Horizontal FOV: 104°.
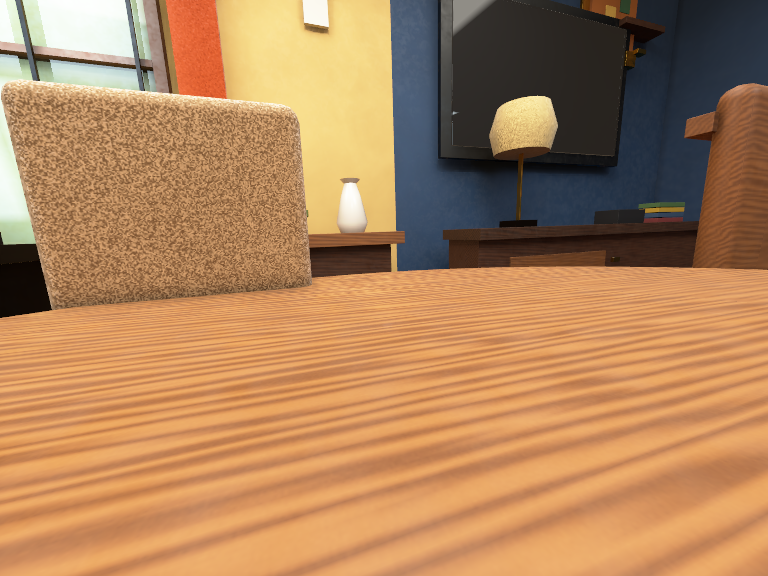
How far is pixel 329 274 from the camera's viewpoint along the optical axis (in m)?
1.432

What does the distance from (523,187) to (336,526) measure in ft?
8.236

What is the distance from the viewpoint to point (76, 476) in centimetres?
15.1

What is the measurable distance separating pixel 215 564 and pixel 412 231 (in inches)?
77.66

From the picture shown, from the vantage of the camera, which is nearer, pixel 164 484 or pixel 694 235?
pixel 164 484

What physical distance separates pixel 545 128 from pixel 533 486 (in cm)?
188.0

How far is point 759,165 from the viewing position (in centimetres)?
79.0

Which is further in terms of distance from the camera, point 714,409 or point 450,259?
point 450,259

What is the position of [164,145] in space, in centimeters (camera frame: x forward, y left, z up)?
(55.8, 40.8, 26.5)

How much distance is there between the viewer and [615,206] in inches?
101.17

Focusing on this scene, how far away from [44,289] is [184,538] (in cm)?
157.2

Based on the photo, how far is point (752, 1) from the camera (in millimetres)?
2066

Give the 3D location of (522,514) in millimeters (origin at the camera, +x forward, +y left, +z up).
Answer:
(123, -57, -93)

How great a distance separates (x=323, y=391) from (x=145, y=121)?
24.75 inches

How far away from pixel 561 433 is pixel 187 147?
712 millimetres

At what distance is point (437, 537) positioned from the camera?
0.115 metres

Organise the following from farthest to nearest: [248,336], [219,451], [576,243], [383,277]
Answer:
[576,243], [383,277], [248,336], [219,451]

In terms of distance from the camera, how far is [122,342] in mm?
351

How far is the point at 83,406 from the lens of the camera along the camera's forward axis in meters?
0.216

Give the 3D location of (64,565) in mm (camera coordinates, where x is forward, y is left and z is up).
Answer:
(110, 117, -101)

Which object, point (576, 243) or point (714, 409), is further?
point (576, 243)

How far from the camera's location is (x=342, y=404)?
207 millimetres

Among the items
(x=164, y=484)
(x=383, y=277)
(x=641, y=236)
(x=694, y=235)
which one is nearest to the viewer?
(x=164, y=484)
